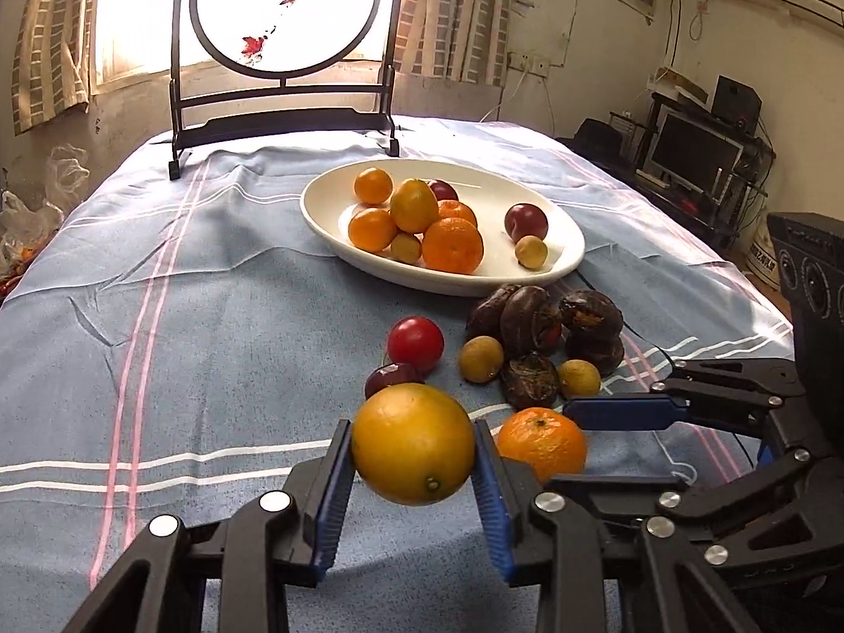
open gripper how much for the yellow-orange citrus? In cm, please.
roughly 3.5 cm
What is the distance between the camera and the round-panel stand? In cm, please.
roughly 49.8 cm
